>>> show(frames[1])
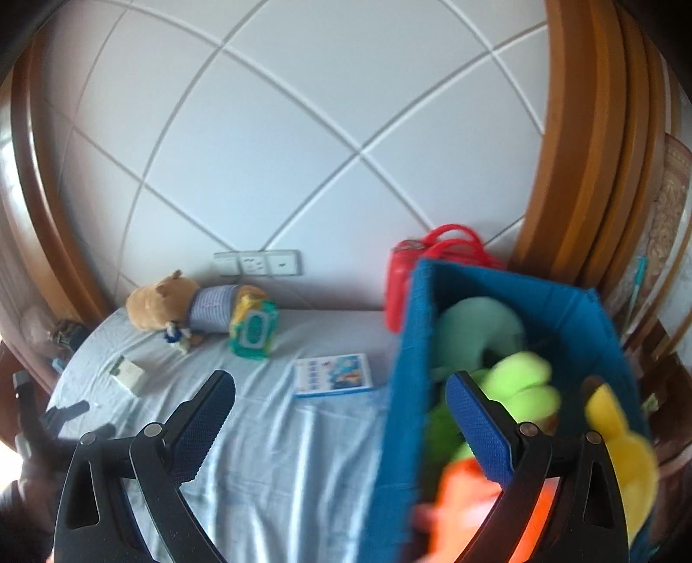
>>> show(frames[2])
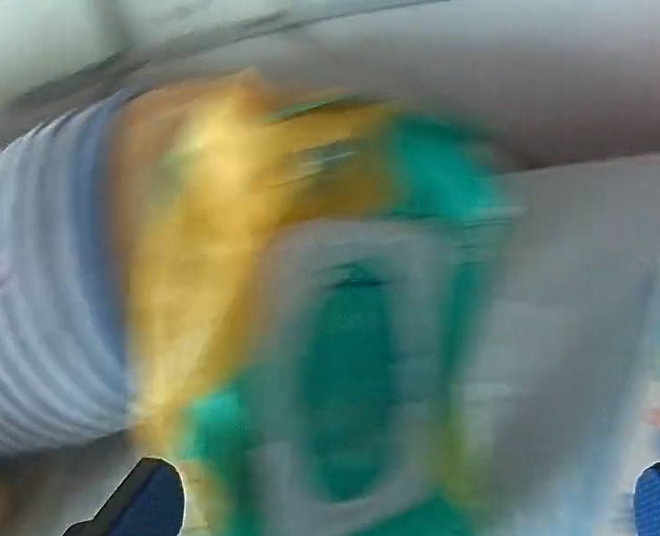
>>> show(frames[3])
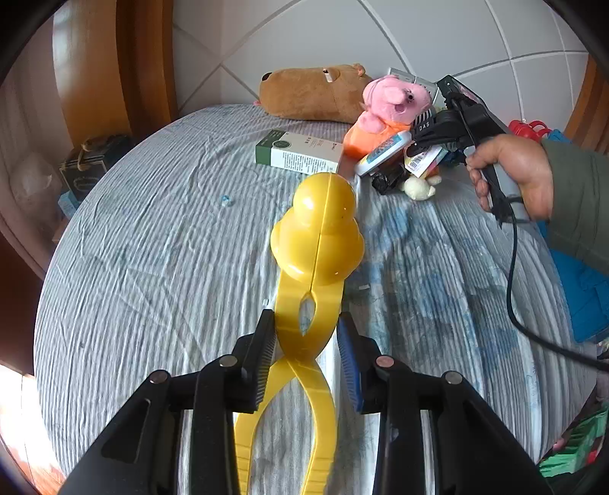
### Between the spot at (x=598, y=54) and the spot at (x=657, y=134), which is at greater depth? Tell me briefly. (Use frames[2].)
The spot at (x=657, y=134) is farther.

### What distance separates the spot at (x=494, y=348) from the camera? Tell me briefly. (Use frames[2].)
Its depth is about 11.5 inches.

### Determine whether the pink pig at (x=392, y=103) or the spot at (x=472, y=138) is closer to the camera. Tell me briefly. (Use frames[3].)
the spot at (x=472, y=138)

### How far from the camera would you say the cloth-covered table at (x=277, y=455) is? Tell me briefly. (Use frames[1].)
18.5 inches from the camera.

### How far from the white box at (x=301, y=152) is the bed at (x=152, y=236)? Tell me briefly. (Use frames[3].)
10.1 inches

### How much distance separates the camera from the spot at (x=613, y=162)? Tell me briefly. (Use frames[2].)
Its depth is about 14.1 inches.

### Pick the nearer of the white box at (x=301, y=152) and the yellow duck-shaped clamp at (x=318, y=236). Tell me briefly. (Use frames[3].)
The yellow duck-shaped clamp.

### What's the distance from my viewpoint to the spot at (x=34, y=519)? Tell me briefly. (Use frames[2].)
I'd estimate 11.2 inches.

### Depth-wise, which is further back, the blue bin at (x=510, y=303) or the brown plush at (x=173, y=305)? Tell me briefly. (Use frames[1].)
The brown plush lies farther out.

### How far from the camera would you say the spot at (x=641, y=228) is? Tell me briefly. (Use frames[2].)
About 12.6 inches from the camera.

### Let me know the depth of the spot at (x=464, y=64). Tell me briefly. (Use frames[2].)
Somewhere near 13.8 inches.

